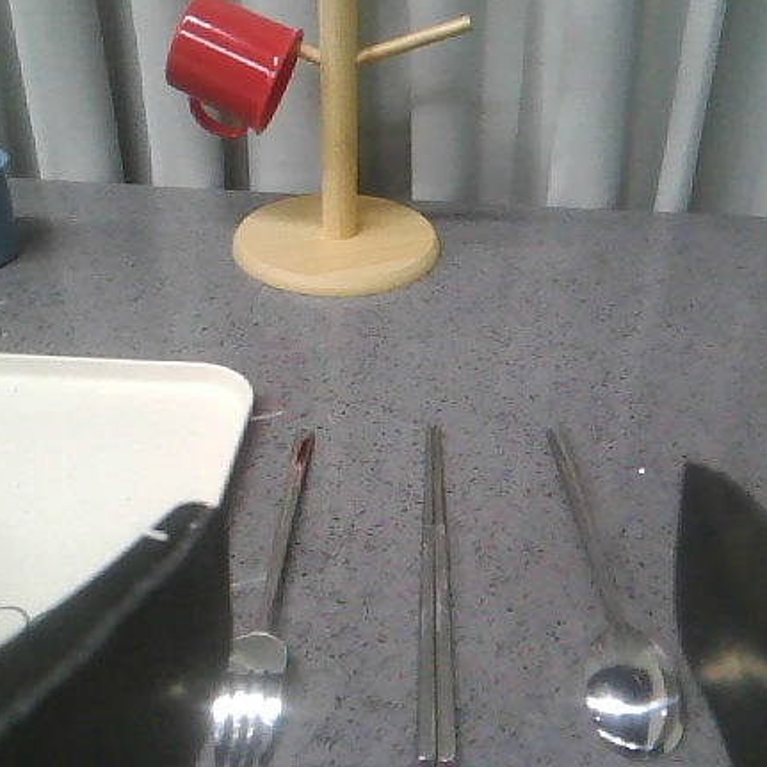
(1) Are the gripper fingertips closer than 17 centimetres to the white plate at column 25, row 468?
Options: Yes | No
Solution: No
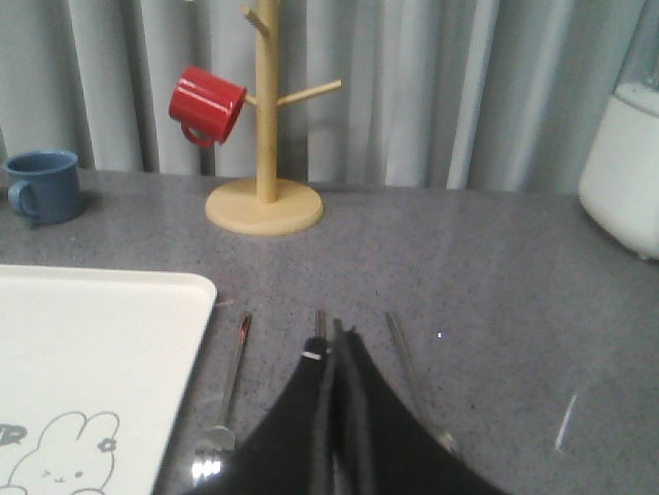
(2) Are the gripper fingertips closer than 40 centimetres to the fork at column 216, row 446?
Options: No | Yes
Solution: Yes
